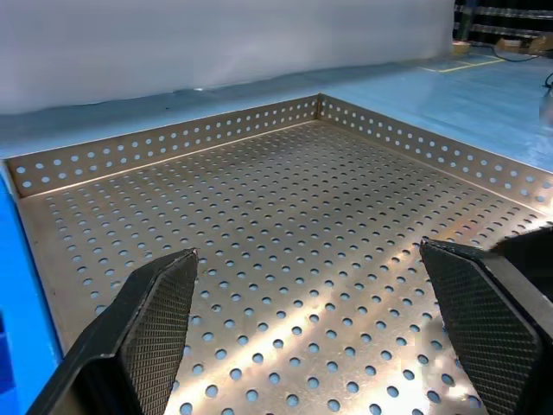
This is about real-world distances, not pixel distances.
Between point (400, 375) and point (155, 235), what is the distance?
210mm

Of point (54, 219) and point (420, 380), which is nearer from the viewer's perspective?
point (420, 380)

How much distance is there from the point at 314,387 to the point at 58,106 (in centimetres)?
57.9

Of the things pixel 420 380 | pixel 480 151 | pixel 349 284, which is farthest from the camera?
pixel 480 151

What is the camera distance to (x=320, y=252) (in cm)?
27.1

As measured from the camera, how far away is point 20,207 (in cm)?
31.0

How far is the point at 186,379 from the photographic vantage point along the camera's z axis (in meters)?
0.184

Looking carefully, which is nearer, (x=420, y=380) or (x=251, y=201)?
(x=420, y=380)

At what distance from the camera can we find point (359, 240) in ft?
0.935

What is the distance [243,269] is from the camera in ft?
0.837

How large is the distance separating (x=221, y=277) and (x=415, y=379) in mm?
140

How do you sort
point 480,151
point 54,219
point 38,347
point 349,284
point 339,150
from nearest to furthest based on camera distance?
point 38,347
point 349,284
point 54,219
point 480,151
point 339,150

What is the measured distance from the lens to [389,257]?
269 mm

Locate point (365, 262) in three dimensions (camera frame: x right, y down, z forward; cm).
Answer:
(6.7, 4.1, 26.4)

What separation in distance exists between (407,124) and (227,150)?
0.231 m

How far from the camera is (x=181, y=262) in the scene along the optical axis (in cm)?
9.0

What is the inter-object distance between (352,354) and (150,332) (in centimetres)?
16.1

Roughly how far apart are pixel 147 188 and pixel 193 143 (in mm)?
97

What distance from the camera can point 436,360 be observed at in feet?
0.648

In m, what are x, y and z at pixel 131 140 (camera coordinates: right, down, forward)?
(-0.164, -0.078, 0.376)

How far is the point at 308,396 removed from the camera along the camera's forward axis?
179mm

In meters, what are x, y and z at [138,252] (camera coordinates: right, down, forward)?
(-0.111, 0.034, 0.267)
